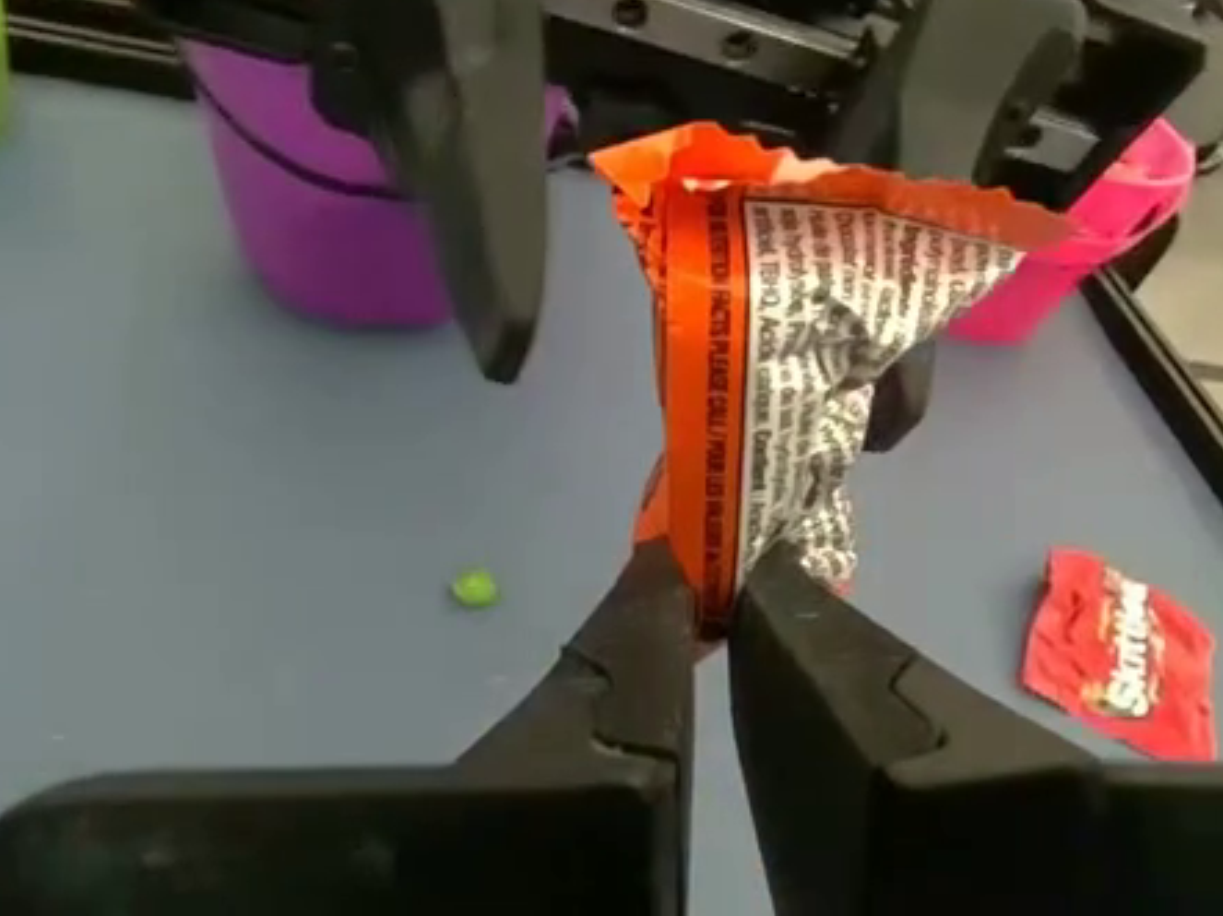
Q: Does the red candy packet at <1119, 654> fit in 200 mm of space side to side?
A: Yep.
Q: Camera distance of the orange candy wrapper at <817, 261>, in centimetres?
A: It's about 9.5 cm away.
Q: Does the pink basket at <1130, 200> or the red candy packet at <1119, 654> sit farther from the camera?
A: The pink basket is the more distant one.
